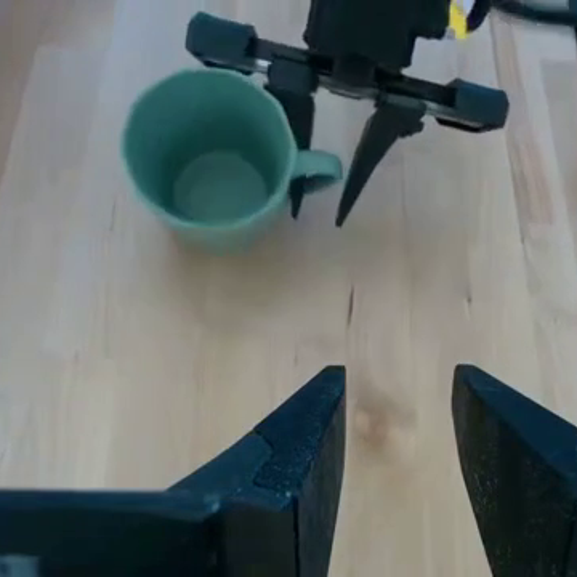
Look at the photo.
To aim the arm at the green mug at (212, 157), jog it 107 mm to the left and 21 mm up.
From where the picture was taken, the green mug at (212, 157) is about 364 mm away.
